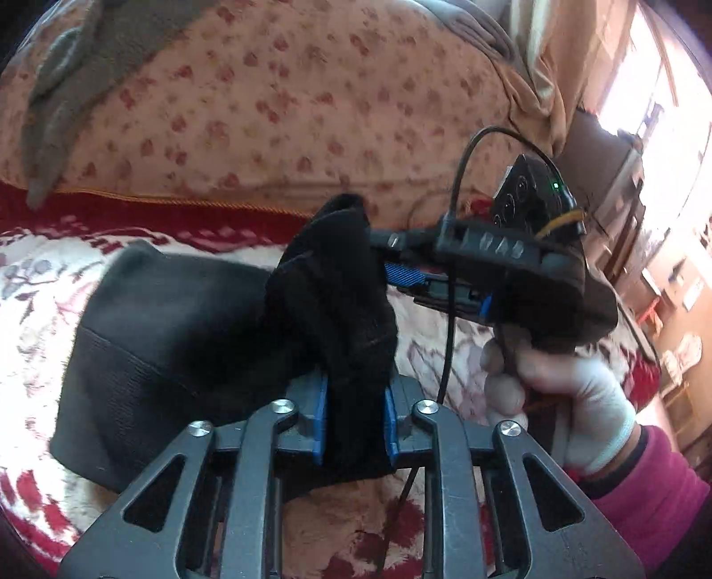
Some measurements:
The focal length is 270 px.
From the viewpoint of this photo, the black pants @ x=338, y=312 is 0.10 m away.
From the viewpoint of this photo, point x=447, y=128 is 0.50 m away.
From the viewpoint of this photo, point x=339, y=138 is 0.41 m away.
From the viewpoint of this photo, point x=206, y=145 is 0.33 m away.
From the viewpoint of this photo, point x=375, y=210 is 0.47 m away.
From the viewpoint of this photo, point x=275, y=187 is 0.39 m away.
